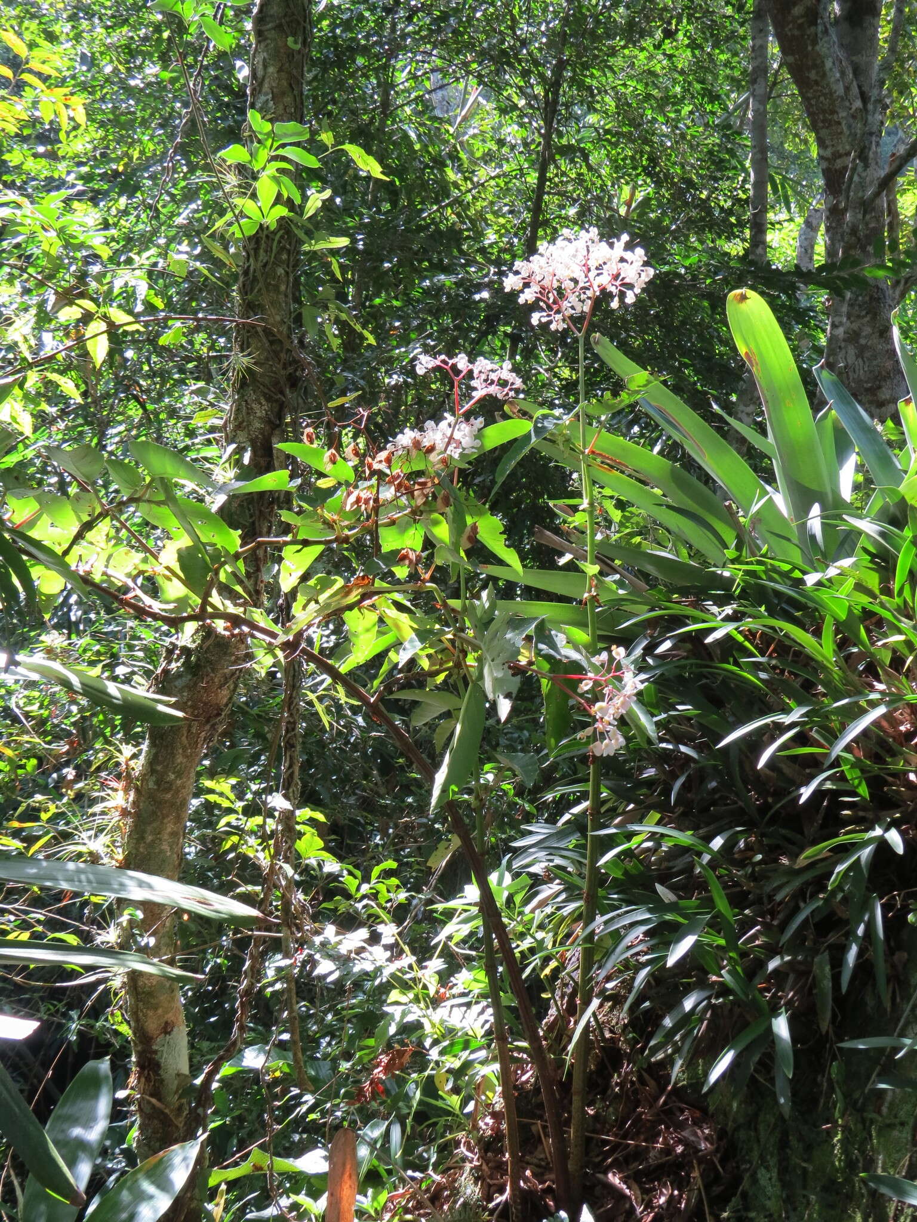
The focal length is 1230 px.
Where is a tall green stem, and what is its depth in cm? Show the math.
Position in the image: (588, 846)
Edge pixels: (576, 1212), (582, 333)
Span in the image = sqrt((582 - 576)^2 + (1212 - 333)^2) = 879 px
Actual span: about 91.8 cm
Depth = focal length * actual span / span in the image = 1230 * 91.8 / 879 = 128.5 cm
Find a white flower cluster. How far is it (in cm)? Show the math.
Position in the image: (577, 276)
Edge pixels: (506, 291), (645, 262)
Span in the image = sqrt((645 - 506)^2 + (291 - 262)^2) = 142 px
Actual span: about 14.7 cm
Depth = focal length * actual span / span in the image = 1230 * 14.7 / 142 = 127.3 cm
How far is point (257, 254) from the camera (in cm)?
161.4
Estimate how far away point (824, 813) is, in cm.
146.2
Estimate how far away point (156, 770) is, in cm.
147.6
